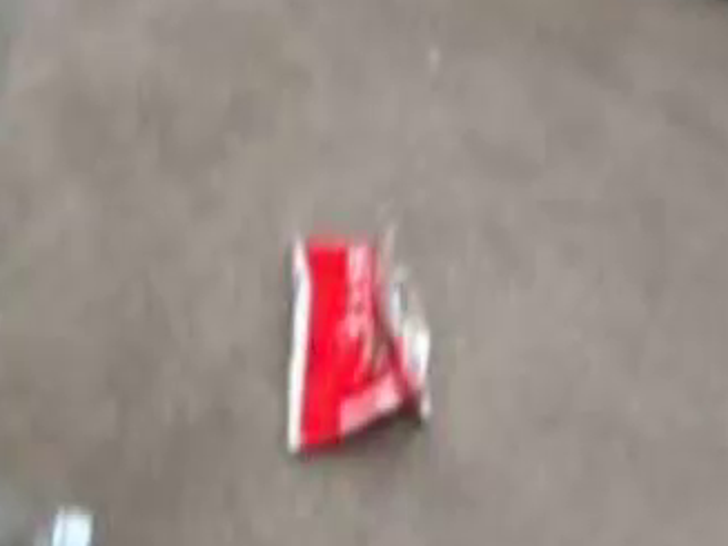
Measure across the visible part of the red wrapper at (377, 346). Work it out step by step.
Real size ~ 9.4 cm
Endpoints: (292, 346), (428, 346)
Size in the image = 428 - 292 = 136 px
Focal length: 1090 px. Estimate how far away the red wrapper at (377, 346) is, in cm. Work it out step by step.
Distance = focal length * real size / size in the image = 1090 * 9.4 / 136 = 75.3 cm
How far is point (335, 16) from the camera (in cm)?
107.6
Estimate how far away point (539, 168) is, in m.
0.977
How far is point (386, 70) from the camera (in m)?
1.024
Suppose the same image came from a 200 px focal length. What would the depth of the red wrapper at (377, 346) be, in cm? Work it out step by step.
Distance = focal length * real size / size in the image = 200 * 9.4 / 136 = 13.8 cm
